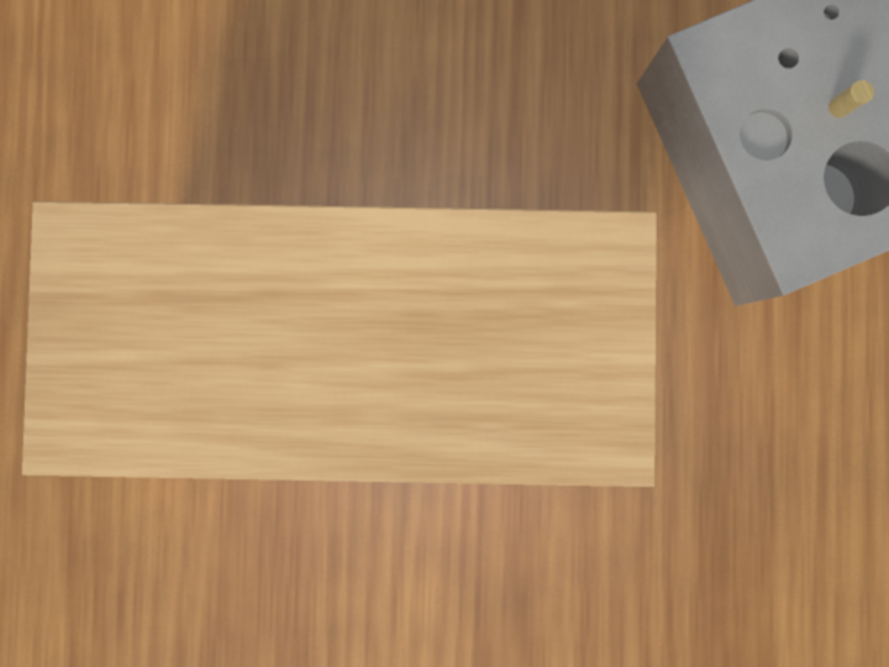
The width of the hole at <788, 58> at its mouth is 0.7 cm.
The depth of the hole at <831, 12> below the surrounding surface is 0.7 cm.
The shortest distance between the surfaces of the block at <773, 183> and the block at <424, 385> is 4.8 cm.
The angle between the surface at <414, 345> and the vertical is 90 deg.
